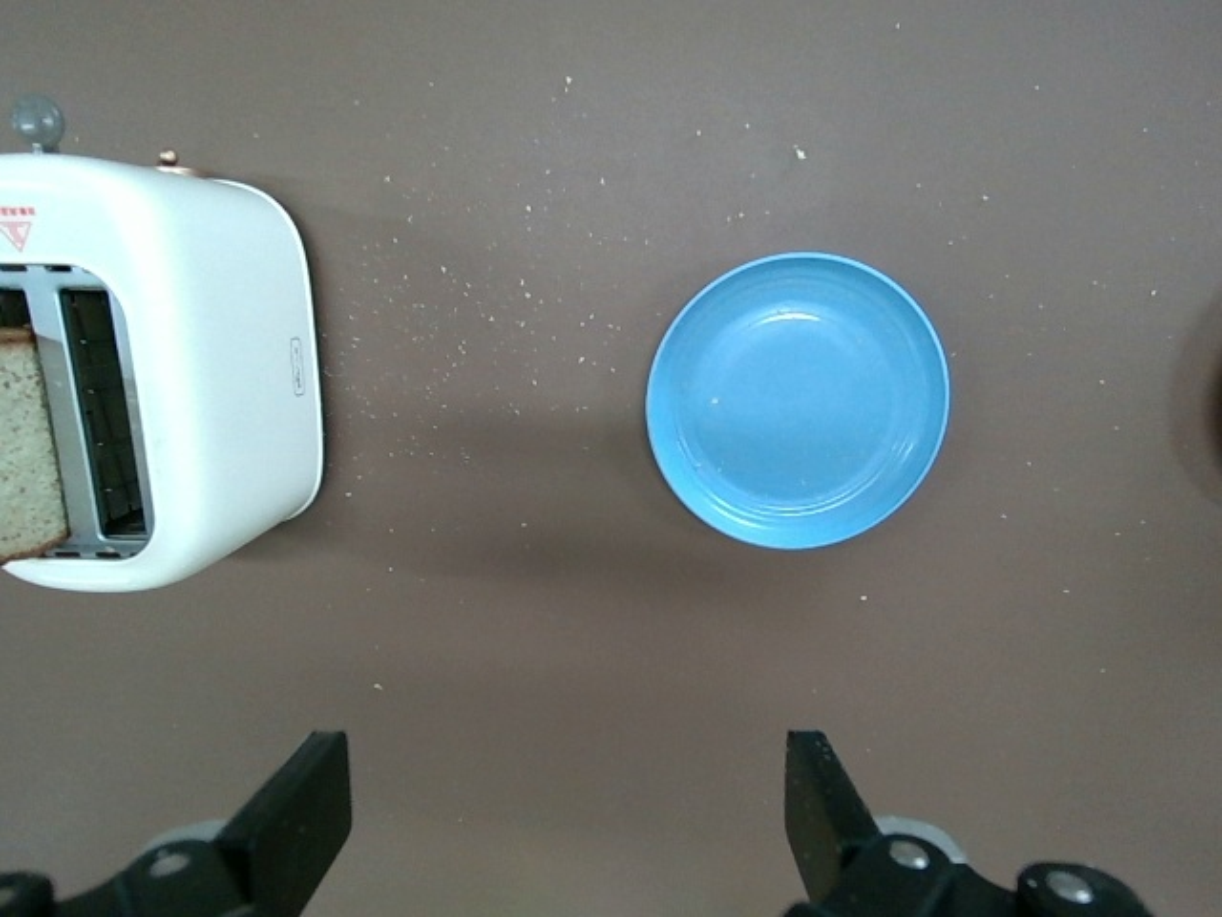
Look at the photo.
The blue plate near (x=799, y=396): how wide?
about 19.7 cm
